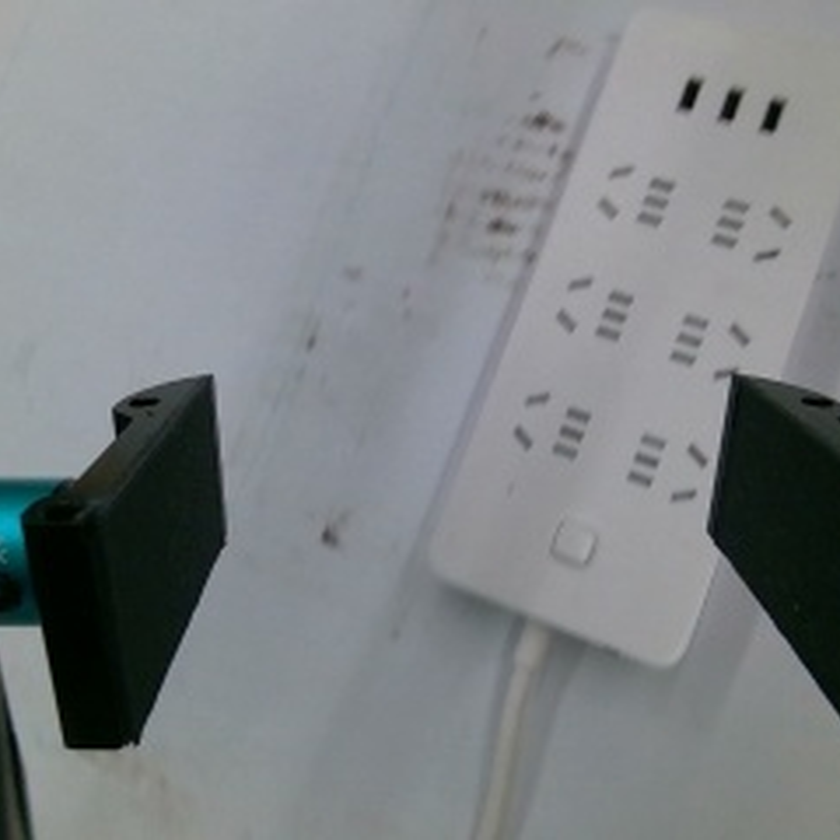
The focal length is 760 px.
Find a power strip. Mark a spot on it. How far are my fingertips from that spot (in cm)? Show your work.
Where the fingertips would meet: pixel (467, 470), depth ≈ 11.4 cm
Power strip: pixel (684, 250), depth ≈ 25.3 cm
Ahead = object depth - fingertip depth = 25.3 - 11.4 = 13.9 cm
Right of the fingertips ≈ 8.4 cm
Down from the fingertips ≈ -6.4 cm
Total distance = √(ahead² + right² + down²) = √(13.9² + 8.4² + (-6.4)²) = 17.5 cm
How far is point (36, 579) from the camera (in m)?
0.075
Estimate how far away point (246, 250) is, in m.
0.311
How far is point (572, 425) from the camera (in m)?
0.250
